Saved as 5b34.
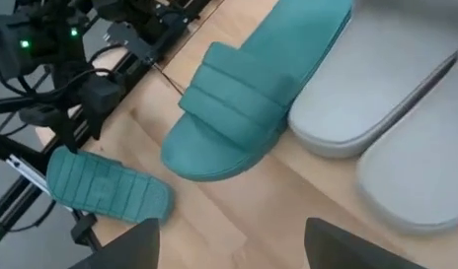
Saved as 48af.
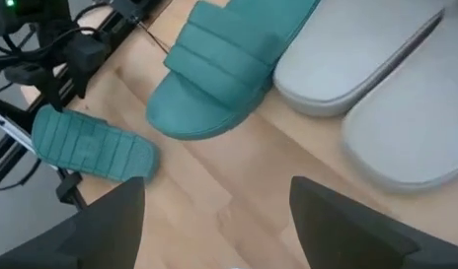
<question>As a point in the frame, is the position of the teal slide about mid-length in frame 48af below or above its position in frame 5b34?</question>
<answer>above</answer>
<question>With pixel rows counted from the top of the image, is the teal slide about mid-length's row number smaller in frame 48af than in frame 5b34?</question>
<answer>yes</answer>
